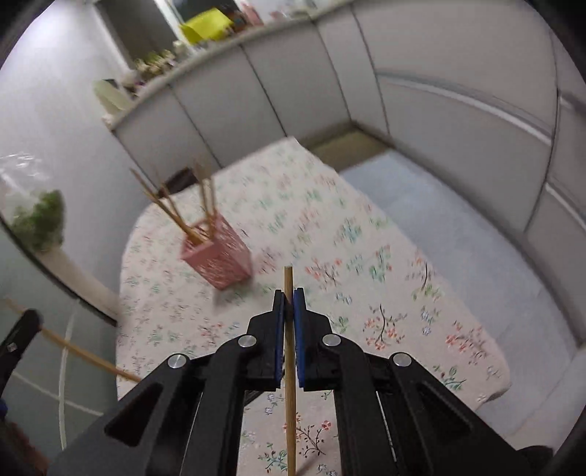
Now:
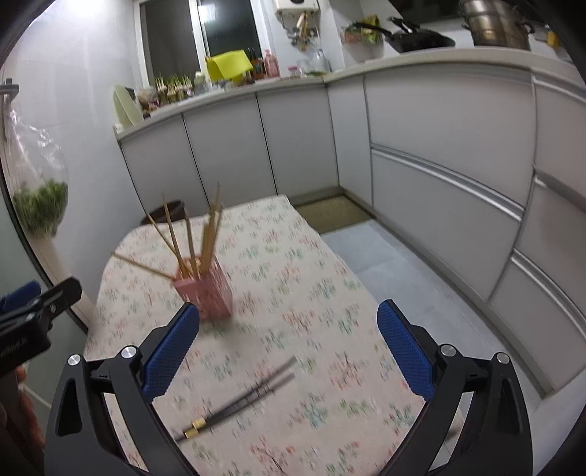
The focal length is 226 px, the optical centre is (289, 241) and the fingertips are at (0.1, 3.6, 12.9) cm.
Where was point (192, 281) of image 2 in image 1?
[202, 248]
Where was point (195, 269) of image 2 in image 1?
[204, 235]
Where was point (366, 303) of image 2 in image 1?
[397, 242]
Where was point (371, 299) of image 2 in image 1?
[403, 237]
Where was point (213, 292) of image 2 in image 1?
[225, 256]
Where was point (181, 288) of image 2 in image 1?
[191, 258]
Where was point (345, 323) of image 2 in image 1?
[376, 269]
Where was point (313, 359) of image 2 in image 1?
[345, 317]
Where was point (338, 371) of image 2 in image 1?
[374, 328]
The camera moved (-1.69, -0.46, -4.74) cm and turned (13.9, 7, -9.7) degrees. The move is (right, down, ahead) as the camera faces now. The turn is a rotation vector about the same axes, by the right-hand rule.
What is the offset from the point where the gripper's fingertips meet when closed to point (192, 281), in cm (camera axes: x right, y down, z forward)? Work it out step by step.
Same point in image 1: (202, 248)
Lens distortion: small
Without the rotation = (202, 248) rotated by (-13.9, -7, 9.7) degrees = (160, 287)
Parallax in x = 160 − 192 = -32 px
Pixels from centre = 160 − 289 = -129 px
Depth = (focal length × move right − pixels from centre × move ahead) ÷ parallax = (226 × (-1.69) − (-129) × (-4.74)) ÷ (-32) = (-381.94 − 611.46) ÷ (-32) = -993.4 ÷ (-32) = 31.0 cm
Right of the camera ≈ -14.4 cm
Down from the camera ≈ 5.8 cm
Offset = (right, down, depth) − fingertips = (-14.4, 5.8, 31.0) − (0.1, 3.6, 12.9) = (-14.5, 2.2, 18.1) cm
If I closed now, would that point be between the fingertips? no
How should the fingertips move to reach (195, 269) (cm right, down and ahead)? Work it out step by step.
Same point in image 1: (204, 235)
Lens distortion: small
Without the rotation = (204, 235) rotated by (-13.9, -7, 9.7) degrees = (167, 274)
Parallax in x = 167 − 195 = -28 px
Pixels from centre = 167 − 289 = -122 px
Depth = (focal length × move right − pixels from centre × move ahead) ÷ parallax = (226 × (-1.69) − (-122) × (-4.74)) ÷ (-28) = (-381.94 − 578.28) ÷ (-28) = -960.22 ÷ (-28) = 34.3 cm
Right of the camera ≈ -15.2 cm
Down from the camera ≈ 4.5 cm
Offset = (right, down, depth) − fingertips = (-15.2, 4.5, 34.3) − (0.1, 3.6, 12.9) = (-15.3, 0.9, 21.4) cm
If I closed now, would that point be between the fingertips? no
